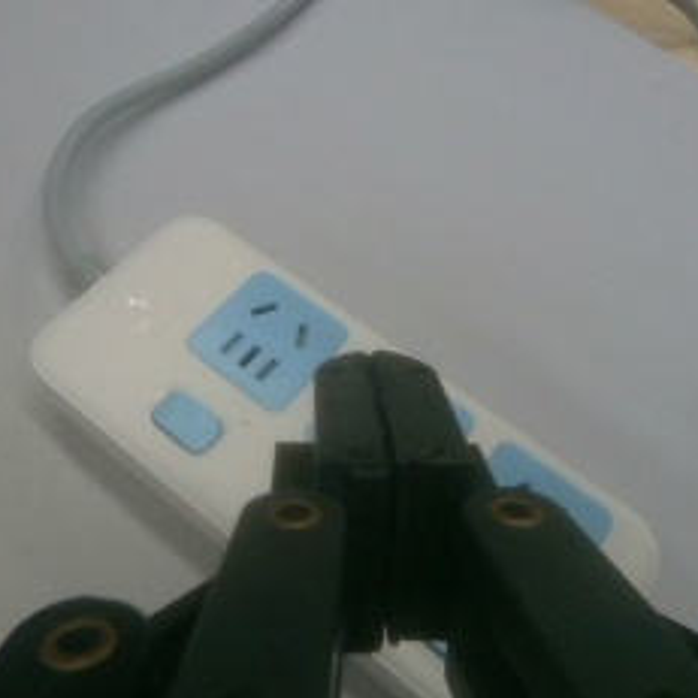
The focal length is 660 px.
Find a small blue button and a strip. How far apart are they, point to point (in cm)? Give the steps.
Small blue button: at (185, 421), depth ~ 17.2 cm
Strip: at (170, 355), depth ~ 18.1 cm
Difference across the image ~ 1.8 cm
Depth difference = 18.1 - 17.2 = 0.9 cm
Total distance = sqrt(difference across the image**2 + depth difference**2) = sqrt(1.8**2 + 0.9**2) = 2.0 cm
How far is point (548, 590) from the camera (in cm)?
6.0
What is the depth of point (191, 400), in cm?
17.4
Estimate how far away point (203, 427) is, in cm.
17.1
